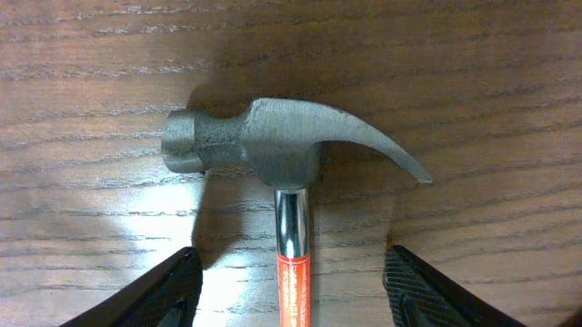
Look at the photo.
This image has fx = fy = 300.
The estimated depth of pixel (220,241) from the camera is 9.7 cm.
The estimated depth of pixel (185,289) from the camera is 8.5 cm.
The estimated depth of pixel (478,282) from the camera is 10.0 cm.
